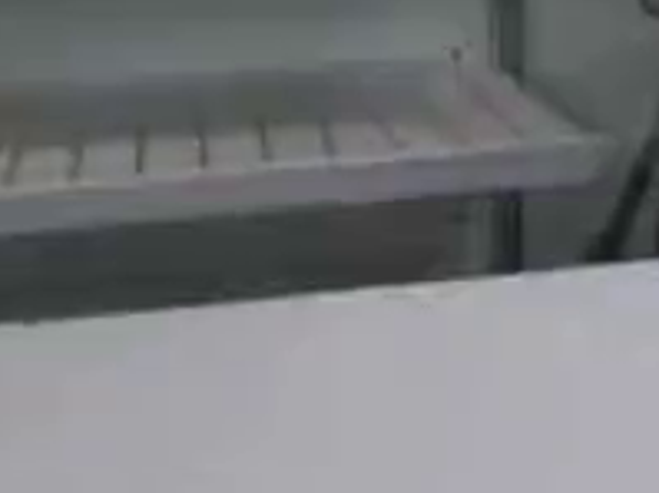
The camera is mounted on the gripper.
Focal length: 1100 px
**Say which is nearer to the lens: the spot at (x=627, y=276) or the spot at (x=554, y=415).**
The closer one is the spot at (x=554, y=415).

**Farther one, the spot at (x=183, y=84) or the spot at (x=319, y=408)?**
The spot at (x=183, y=84) is the farther one.

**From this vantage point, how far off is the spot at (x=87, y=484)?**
It's roughly 37.4 cm from the lens.

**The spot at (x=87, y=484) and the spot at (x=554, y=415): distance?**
I'd say 17.2 cm.

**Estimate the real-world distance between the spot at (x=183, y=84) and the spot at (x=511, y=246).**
43.3 cm or so.

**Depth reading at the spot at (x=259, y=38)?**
It's 128.6 cm away.

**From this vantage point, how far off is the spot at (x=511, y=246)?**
Roughly 133.5 cm.

